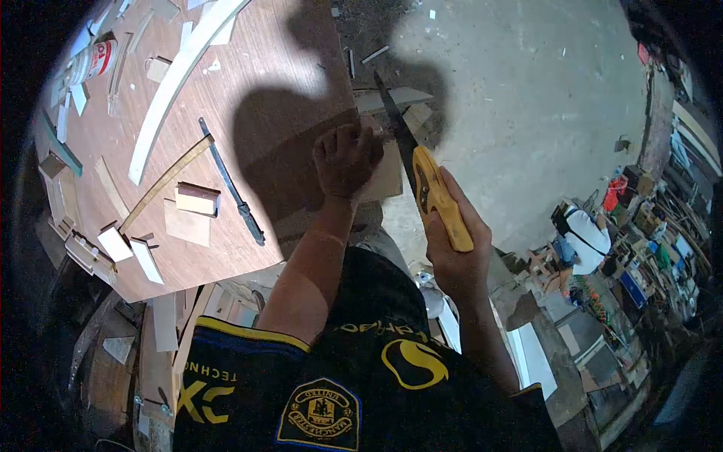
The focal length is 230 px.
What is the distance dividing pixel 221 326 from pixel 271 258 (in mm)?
373

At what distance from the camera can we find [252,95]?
0.989ft

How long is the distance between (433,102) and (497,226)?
122.8 centimetres

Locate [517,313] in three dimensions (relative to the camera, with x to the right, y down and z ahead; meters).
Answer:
(1.128, 0.628, 1.496)

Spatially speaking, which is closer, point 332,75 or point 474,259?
point 474,259

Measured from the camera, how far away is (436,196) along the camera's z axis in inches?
9.67

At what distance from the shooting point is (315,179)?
15.59 inches

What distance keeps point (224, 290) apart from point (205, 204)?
154.5cm

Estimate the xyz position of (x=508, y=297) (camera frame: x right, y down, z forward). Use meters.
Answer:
(1.019, 0.479, 1.499)

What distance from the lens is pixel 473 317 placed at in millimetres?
241

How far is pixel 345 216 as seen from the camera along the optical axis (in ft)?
1.275

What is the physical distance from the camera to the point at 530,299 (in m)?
1.646

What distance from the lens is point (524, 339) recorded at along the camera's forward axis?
2.029 meters

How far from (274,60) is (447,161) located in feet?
3.899

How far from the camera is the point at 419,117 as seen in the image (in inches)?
42.33

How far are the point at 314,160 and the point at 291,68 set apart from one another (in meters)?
0.166

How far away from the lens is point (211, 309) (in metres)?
1.532

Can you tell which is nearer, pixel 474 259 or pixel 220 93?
pixel 474 259

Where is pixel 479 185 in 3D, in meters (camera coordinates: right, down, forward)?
(0.719, -0.328, 1.446)

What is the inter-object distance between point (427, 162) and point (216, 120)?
36.3cm
